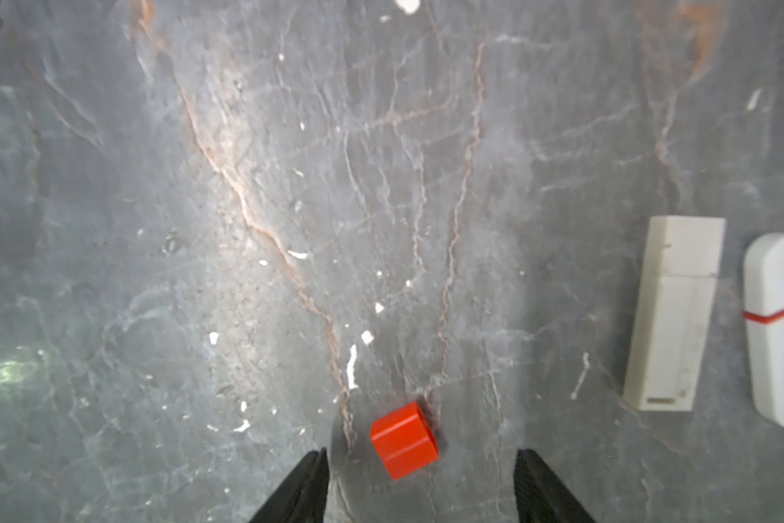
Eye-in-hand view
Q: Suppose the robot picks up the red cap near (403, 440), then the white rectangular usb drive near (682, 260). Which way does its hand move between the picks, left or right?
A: right
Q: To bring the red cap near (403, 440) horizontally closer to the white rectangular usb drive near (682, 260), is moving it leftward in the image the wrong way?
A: yes
